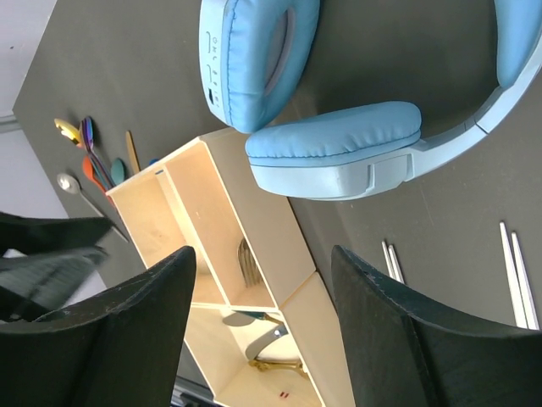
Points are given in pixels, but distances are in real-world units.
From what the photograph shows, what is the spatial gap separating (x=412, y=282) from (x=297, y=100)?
0.614 feet

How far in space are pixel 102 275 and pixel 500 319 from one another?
828mm

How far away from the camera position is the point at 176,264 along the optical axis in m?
0.117

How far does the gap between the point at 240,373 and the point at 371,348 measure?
0.453 metres

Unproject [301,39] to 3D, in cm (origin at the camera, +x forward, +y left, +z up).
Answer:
(24.1, -2.3, 12.2)

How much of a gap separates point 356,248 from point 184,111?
0.247 m

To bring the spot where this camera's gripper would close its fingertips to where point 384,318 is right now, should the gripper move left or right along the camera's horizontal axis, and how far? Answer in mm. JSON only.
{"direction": "right", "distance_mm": 32}

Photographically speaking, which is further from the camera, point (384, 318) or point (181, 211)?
point (181, 211)

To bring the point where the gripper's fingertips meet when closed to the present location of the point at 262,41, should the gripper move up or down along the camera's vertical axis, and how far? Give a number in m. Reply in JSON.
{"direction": "up", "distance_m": 0.117}

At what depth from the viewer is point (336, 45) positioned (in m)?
0.248

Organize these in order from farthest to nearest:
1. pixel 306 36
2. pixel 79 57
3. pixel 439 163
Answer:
pixel 79 57
pixel 306 36
pixel 439 163

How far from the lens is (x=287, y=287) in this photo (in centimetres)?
31.0

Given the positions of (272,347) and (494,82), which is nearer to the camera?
(494,82)

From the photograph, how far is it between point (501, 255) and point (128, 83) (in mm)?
449

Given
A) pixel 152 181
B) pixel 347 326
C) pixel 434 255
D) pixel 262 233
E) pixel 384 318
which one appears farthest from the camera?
pixel 152 181

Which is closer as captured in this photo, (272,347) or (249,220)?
(249,220)

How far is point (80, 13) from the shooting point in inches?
17.21

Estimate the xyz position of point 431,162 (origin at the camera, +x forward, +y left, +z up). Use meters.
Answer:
(0.188, -0.092, 0.025)

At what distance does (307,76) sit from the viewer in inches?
10.72

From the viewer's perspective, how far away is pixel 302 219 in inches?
13.30

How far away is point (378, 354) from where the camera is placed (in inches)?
3.37

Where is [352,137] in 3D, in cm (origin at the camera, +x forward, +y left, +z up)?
(17.7, -4.4, 3.6)

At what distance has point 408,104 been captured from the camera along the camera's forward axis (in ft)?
0.641

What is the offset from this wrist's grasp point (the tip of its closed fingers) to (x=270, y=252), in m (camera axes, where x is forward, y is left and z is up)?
(0.153, -0.003, -0.021)

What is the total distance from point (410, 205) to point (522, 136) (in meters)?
0.086

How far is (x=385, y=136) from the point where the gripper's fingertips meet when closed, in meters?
0.093

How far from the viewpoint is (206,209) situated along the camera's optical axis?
342mm
